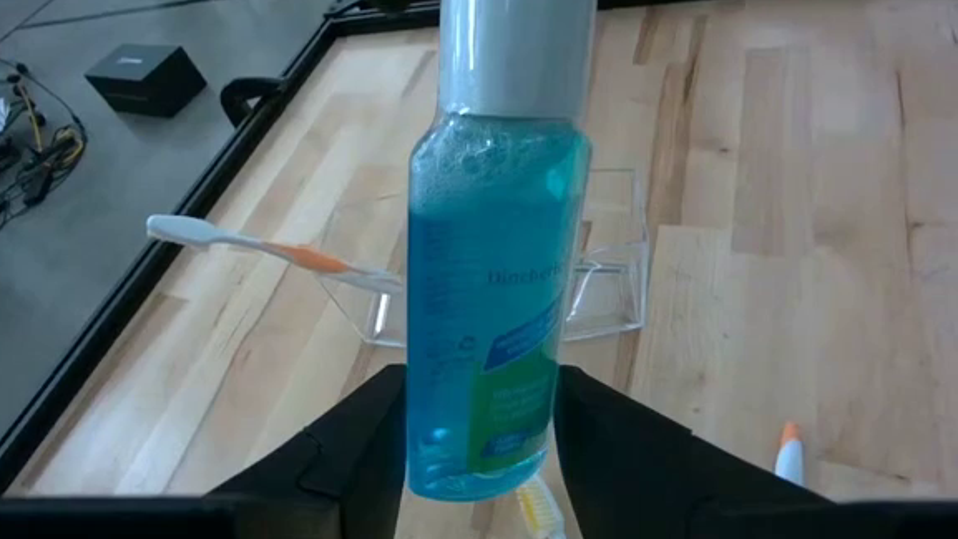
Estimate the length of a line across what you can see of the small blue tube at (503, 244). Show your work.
Actual size ≈ 2.7 cm
Opposite edges: (408, 240), (575, 248)
Size in the image = √((575 - 408)² + (248 - 240)²) = 167 px
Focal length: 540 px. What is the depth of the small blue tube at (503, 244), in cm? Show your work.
Depth = focal length · actual size / size in the image = 540 · 2.7 / 167 = 8.7 cm
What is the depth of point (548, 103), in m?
0.08
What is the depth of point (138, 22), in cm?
351.6
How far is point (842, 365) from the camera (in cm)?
27.5
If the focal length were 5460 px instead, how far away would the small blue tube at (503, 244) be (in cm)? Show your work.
Depth = focal length · actual size / size in the image = 5460 · 2.7 / 167 = 88.3 cm
